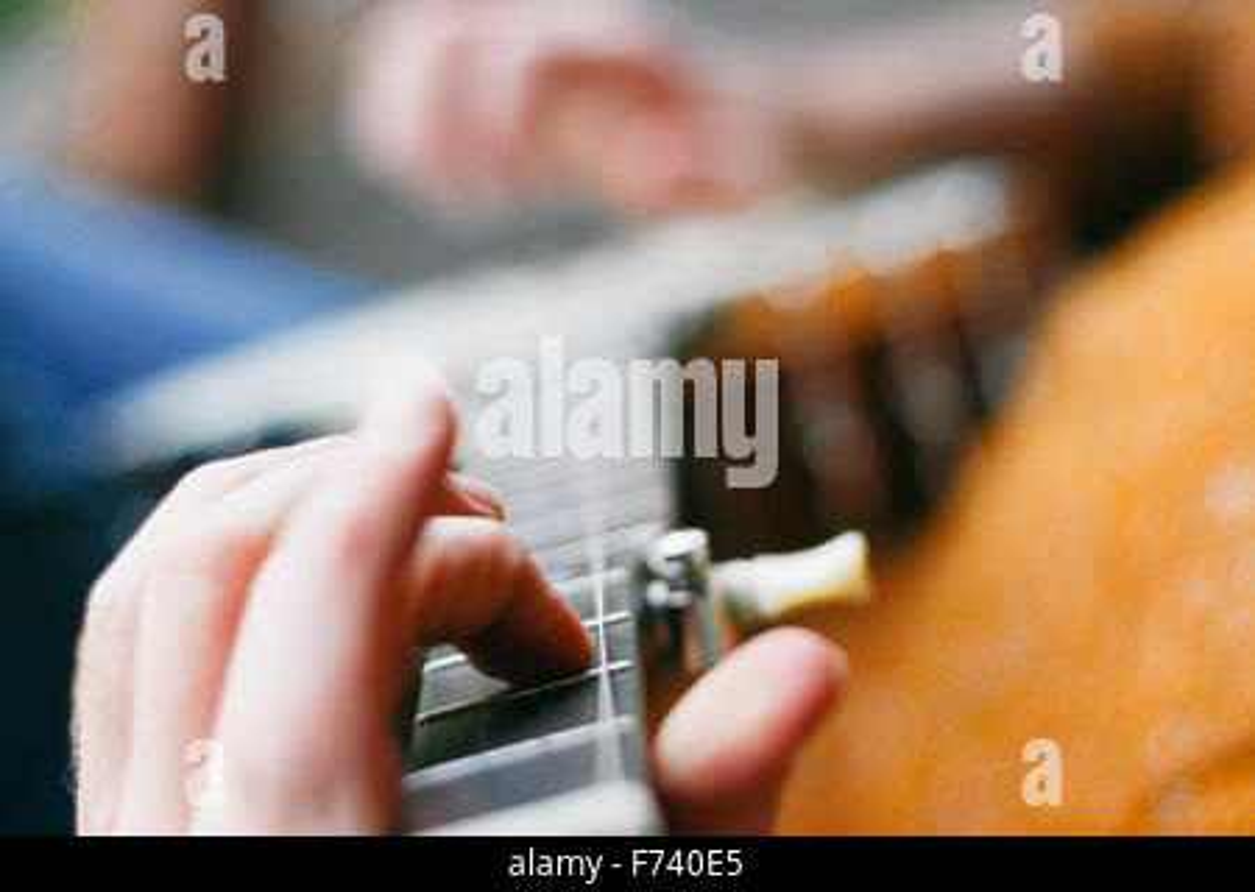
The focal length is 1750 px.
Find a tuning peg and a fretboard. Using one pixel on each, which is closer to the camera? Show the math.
Tuning peg: at (743, 592), depth ≈ 27.3 cm
Fretboard: at (559, 714), depth ≈ 23.0 cm
Depths: 23.0 < 27.3
Answer: fretboard
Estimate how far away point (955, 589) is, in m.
0.34
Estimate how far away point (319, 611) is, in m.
0.19
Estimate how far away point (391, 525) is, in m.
0.20
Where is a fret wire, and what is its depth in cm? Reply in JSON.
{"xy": [511, 754], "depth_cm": 22.4}
